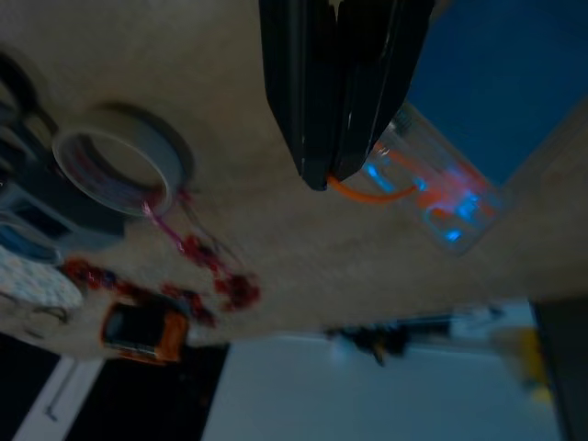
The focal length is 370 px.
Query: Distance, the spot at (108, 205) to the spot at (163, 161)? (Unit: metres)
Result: approx. 0.069 m
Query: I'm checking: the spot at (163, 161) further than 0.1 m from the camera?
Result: yes
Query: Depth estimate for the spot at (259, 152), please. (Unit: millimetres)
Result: approx. 251 mm
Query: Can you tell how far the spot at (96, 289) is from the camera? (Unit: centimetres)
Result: approx. 51.8 cm
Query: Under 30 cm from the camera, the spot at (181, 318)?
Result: no
